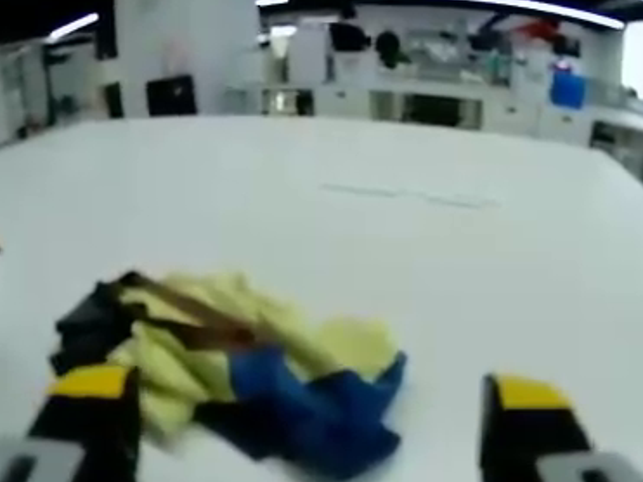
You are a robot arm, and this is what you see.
farthest of the spot at (155, 378) and the spot at (479, 125) = spot at (479, 125)
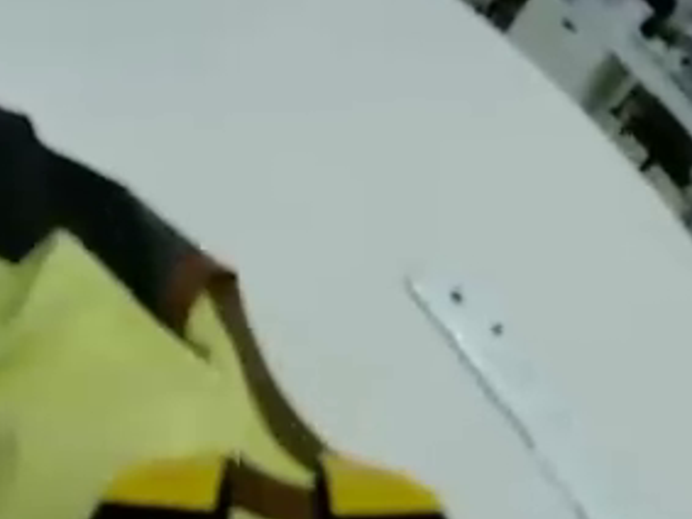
farthest of the spot at (257, 495) and the spot at (275, 138) = spot at (275, 138)
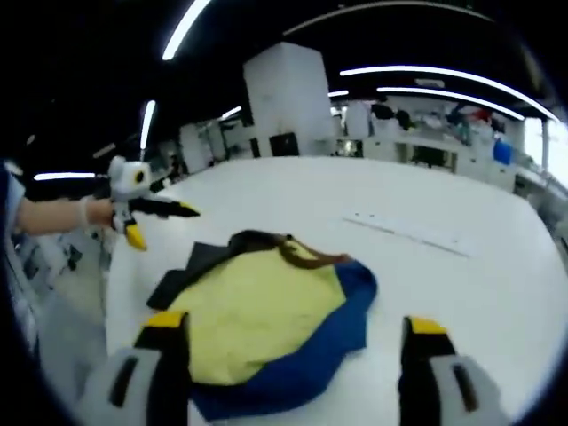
farthest of the spot at (240, 181) and the spot at (166, 139) = spot at (166, 139)
